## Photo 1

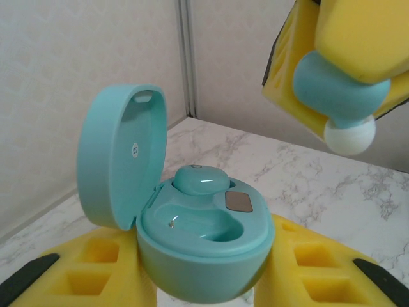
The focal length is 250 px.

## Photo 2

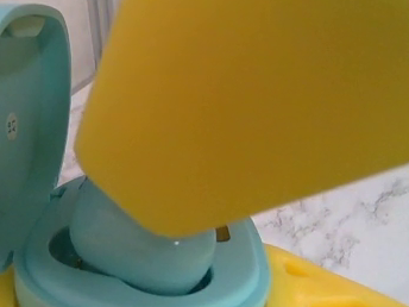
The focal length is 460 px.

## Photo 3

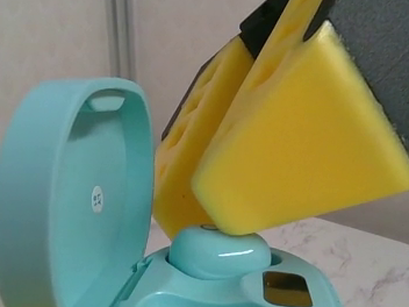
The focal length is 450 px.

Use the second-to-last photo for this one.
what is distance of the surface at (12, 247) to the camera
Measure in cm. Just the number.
6.8
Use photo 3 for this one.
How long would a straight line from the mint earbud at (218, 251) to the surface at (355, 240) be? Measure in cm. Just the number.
63.9
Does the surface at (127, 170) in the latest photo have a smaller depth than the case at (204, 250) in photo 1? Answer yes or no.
no
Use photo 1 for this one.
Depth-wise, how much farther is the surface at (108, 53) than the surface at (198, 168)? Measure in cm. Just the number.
49.4
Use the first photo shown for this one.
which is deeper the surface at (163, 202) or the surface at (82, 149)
surface at (163, 202)
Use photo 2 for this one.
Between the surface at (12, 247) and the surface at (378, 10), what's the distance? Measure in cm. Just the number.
5.9
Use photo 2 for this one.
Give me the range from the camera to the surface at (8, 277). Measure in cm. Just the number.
6.7
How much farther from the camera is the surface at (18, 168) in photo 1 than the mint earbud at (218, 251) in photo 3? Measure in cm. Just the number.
40.7
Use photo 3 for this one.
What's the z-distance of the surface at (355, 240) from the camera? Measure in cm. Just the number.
67.3
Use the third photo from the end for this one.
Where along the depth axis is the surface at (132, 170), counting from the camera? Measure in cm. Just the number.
8.5
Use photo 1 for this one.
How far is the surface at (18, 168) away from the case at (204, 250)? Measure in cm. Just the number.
57.4
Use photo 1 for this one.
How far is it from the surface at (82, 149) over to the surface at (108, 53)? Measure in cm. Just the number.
61.8
